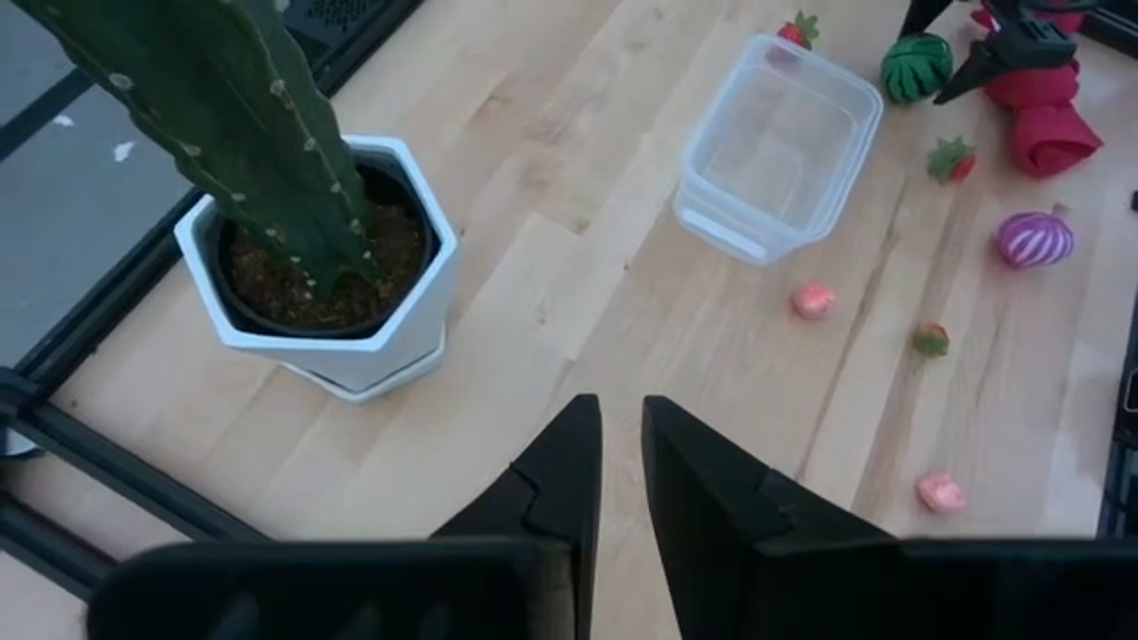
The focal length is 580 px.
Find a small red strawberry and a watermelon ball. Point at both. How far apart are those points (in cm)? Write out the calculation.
Small red strawberry: at (953, 153), depth ≈ 53.3 cm
Watermelon ball: at (918, 59), depth ≈ 53.8 cm
Offset across the image ≈ 9.5 cm
Depth offset = 53.8 − 53.3 = 0.5 cm
Total distance = √(offset across the image² + depth offset²) = √(9.5² + 0.5²) = 9.5 cm
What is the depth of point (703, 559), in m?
0.072
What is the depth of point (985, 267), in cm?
51.6
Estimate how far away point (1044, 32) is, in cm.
45.0
